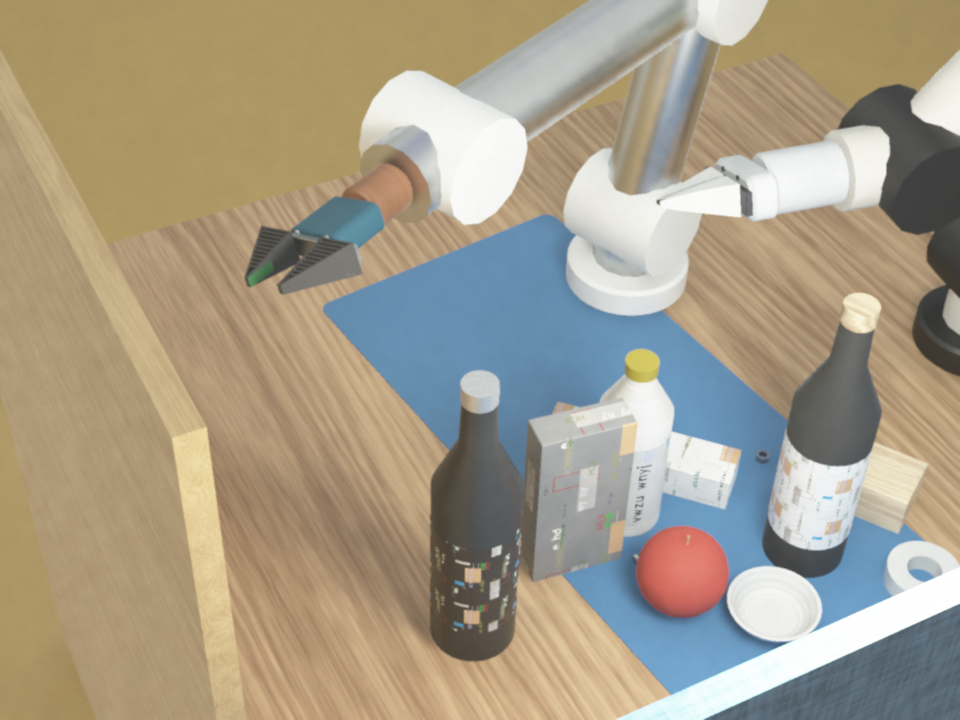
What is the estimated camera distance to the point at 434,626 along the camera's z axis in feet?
4.539

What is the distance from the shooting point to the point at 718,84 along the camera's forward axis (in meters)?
2.066

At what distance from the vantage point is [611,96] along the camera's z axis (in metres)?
3.221

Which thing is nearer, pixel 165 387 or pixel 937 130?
pixel 165 387

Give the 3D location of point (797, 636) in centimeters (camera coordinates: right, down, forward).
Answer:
(27.8, 24.2, 138.2)

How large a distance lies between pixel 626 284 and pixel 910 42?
195.3 centimetres

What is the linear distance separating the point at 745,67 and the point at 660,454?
84.3cm

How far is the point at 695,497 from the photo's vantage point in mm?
1522

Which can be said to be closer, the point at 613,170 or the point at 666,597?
the point at 666,597

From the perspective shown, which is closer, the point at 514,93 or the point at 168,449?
the point at 168,449

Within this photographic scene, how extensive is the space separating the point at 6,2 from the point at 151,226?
0.888 m

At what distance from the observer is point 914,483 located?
1490 mm

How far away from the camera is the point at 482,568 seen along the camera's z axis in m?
1.298

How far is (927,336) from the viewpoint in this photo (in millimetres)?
1667

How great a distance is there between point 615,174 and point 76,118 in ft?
5.771

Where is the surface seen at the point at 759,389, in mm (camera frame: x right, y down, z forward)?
(291, 31, 1645)

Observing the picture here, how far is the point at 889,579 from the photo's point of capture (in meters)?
1.443
